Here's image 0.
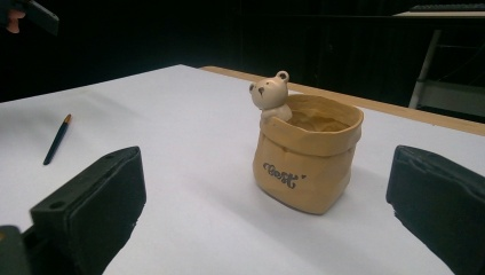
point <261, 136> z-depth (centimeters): 21
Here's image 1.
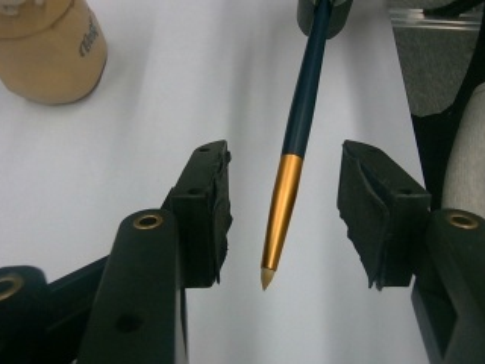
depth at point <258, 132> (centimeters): 24
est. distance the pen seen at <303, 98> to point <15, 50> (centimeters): 19
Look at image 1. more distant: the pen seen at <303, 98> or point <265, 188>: point <265, 188>
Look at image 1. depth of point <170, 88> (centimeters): 26
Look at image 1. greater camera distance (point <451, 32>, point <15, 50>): point <451, 32>
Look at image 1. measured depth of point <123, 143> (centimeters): 24
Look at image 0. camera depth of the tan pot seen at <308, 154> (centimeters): 17
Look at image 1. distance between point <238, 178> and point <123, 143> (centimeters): 9
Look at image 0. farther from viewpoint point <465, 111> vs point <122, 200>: point <465, 111>
